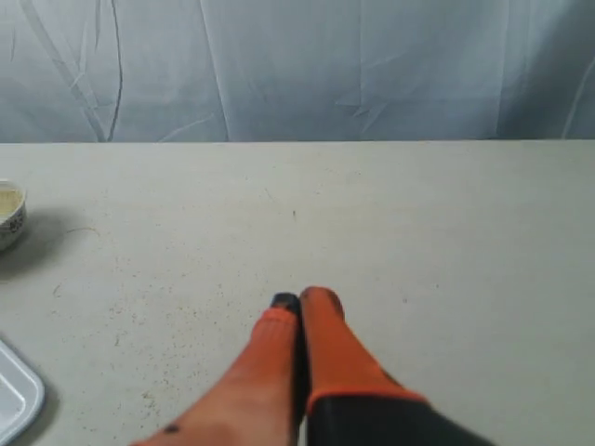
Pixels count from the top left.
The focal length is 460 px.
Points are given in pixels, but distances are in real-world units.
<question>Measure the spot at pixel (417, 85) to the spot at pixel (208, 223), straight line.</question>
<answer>I'd say 43.0 centimetres.</answer>
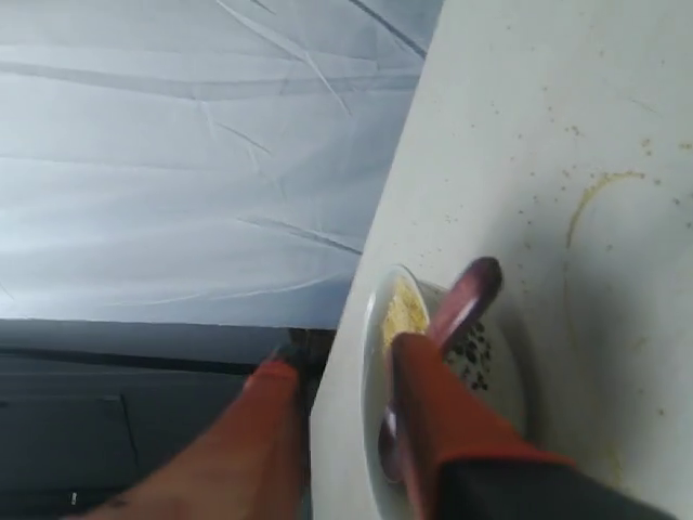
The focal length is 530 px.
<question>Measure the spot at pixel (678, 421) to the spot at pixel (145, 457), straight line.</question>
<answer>I'd say 166.8 centimetres.</answer>
